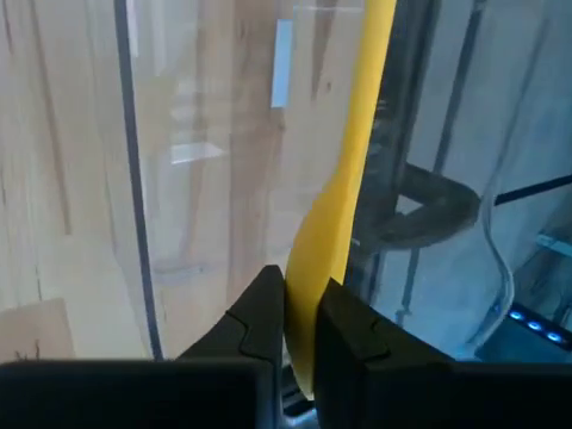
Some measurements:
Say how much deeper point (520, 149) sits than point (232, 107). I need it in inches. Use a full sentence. How much farther point (520, 149) is than point (232, 107) from the camera: 70.5 in.
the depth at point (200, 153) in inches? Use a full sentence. From the viewpoint of this photo, point (200, 153) is 7.3 in away.
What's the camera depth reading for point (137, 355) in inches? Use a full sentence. In camera coordinates, point (137, 355) has a depth of 8.2 in.
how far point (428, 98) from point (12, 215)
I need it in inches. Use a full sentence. The segment joining point (428, 98) and point (12, 215) has a length of 9.8 in.
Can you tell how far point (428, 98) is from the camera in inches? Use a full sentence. Seen from the camera, point (428, 98) lies at a depth of 10.4 in.
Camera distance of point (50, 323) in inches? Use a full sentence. The z-distance from the camera to point (50, 323) is 6.8 in.
